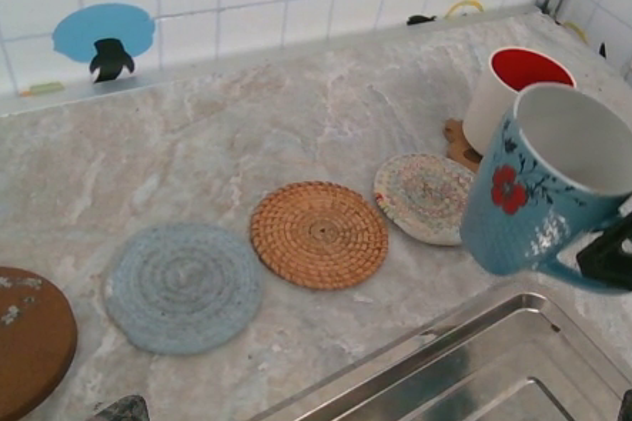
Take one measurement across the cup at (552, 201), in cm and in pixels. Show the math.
Physical size ≈ 10.7 cm
Opposite edges: (534, 269), (583, 93)
Apparent size = √((583 - 534)² + (269 - 93)²) = 183 px
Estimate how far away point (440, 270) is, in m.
0.45
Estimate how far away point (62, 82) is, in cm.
52.1
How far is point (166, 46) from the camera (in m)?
0.56
